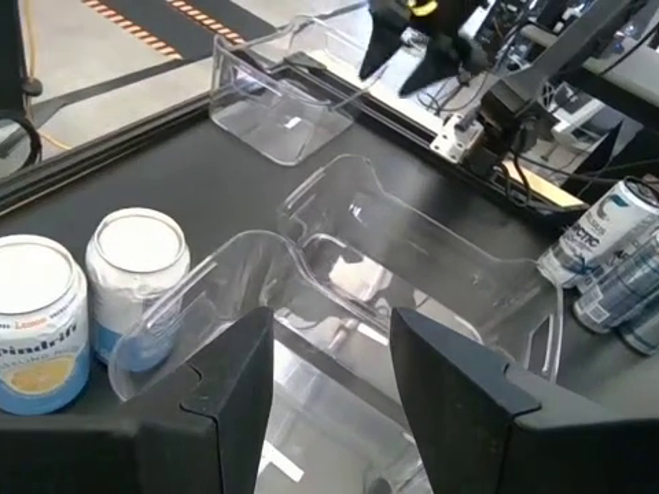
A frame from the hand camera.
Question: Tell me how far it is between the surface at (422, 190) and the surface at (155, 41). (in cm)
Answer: Close to 238.3cm.

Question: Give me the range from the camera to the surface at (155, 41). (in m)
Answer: Approximately 2.471m.

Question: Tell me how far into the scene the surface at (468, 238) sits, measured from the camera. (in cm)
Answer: It's 63.0cm away.

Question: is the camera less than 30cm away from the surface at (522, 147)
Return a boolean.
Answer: False

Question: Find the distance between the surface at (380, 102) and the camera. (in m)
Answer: The camera is 0.796m from the surface at (380, 102).

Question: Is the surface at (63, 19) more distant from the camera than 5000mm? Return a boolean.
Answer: False

